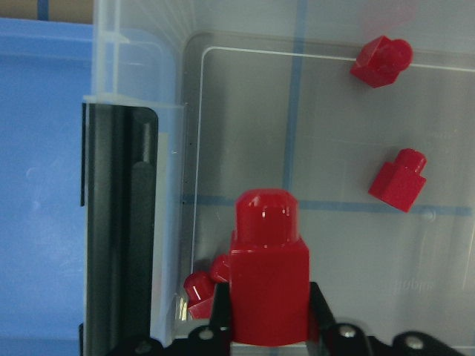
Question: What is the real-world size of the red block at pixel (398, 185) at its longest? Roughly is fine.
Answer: approx. 6 centimetres

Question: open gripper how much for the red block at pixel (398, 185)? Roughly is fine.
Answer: approx. 4 centimetres

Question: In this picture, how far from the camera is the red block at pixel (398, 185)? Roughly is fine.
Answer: approx. 32 centimetres

